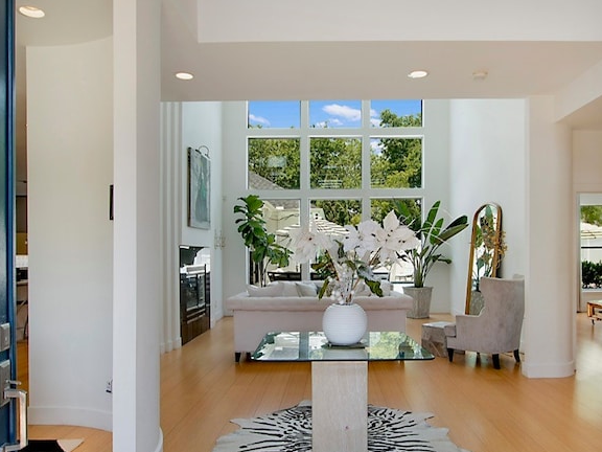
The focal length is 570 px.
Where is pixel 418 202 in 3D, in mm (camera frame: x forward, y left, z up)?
(11460, -2398, 469)

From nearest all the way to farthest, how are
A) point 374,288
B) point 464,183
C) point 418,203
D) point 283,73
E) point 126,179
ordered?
point 126,179, point 374,288, point 283,73, point 464,183, point 418,203

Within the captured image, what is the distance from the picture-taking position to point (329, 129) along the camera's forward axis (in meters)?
11.9

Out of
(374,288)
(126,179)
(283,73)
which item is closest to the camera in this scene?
(126,179)

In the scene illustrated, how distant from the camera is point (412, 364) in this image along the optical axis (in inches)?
234

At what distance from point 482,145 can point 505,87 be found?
3438mm

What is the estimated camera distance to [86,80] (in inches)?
162

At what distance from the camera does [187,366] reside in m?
5.94

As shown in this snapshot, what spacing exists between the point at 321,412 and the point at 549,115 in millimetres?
3877

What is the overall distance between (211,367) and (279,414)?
6.32 feet

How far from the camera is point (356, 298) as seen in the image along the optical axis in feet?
20.5

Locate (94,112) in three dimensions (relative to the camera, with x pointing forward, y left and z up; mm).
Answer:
(4099, 1419, 778)

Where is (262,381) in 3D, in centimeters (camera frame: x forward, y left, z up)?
(526, 35, -145)

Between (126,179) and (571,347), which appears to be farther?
(571,347)

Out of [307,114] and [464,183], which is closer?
[464,183]

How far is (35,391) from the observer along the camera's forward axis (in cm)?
421

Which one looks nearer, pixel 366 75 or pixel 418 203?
pixel 366 75

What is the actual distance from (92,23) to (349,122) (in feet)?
27.9

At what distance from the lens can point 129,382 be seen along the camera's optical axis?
281cm

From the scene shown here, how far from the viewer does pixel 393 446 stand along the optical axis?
11.2 feet

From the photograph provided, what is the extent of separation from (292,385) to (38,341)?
2.10 meters

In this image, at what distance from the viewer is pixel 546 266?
214 inches

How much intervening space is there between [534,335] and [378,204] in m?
6.42
